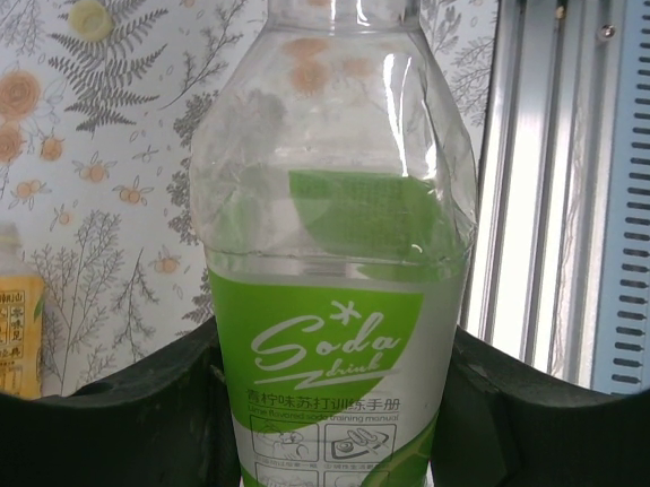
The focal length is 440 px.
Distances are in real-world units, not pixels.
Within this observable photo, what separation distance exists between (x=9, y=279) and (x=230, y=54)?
0.743ft

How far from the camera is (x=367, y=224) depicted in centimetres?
7.4

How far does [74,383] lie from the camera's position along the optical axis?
329 millimetres

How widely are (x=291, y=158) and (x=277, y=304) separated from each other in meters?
0.026

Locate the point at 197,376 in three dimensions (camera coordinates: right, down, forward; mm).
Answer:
(-25, 26, 85)

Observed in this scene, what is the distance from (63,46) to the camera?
36.3 cm

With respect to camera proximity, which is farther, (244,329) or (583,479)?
(244,329)

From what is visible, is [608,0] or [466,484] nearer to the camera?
[466,484]

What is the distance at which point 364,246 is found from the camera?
0.244ft

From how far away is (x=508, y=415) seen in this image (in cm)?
6.8

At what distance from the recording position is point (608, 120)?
1.046 ft

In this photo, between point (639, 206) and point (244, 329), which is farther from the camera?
point (639, 206)

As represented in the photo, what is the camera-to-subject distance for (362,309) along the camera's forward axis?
0.257ft

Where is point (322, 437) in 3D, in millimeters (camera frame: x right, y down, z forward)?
(0, 42, 94)

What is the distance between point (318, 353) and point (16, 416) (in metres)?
0.051

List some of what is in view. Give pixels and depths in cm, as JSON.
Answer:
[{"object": "green-labelled bottle", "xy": [332, 351], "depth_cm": 8.3}, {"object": "aluminium rail", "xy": [538, 182], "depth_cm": 31.8}, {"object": "yellow-amber bottle", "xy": [1, 318], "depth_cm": 28.8}]

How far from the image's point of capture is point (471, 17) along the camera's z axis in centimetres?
33.7

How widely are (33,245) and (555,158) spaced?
1.315 ft
